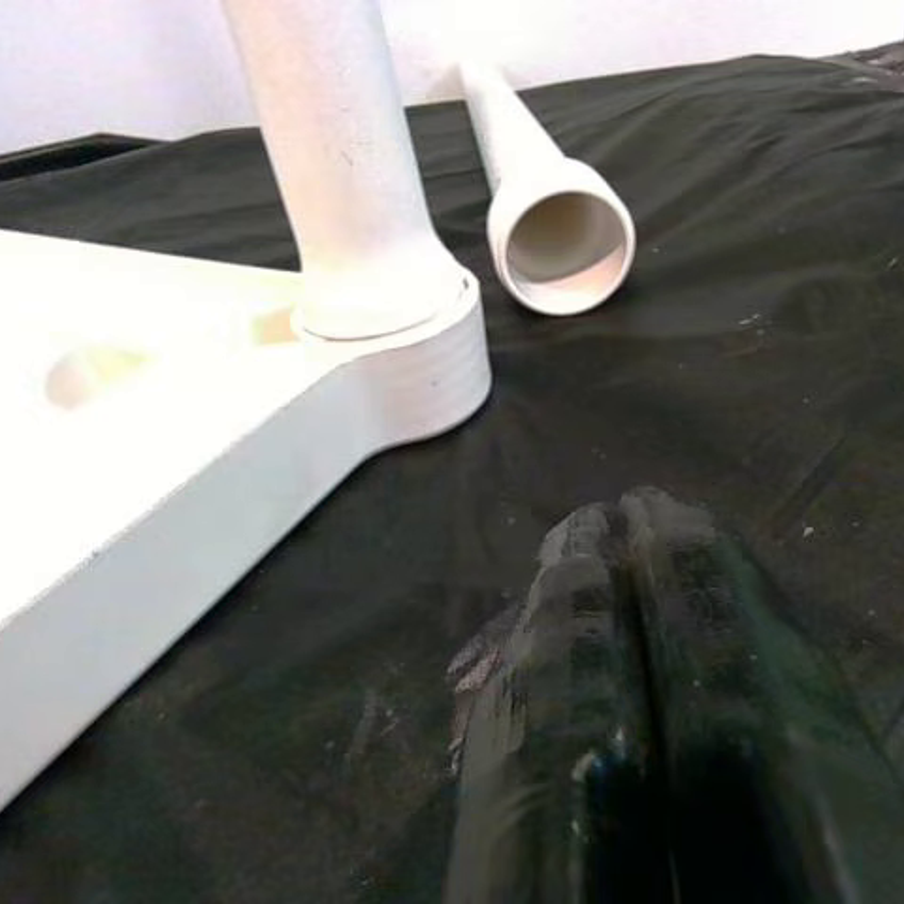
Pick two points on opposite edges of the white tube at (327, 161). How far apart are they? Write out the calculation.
Actual span ~ 3.3 cm
Endpoints: (275, 174), (408, 142)
Span in pixels = sqrt((408 - 275)**2 + (174 - 142)**2) = 137 px
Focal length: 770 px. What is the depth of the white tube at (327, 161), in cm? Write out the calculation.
Depth = focal length * actual span / span in pixels = 770 * 3.3 / 137 = 18.5 cm
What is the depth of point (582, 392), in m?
0.236
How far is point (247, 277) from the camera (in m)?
0.236
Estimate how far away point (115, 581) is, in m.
0.153
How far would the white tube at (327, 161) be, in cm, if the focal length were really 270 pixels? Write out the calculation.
Depth = focal length * actual span / span in pixels = 270 * 3.3 / 137 = 6.5 cm
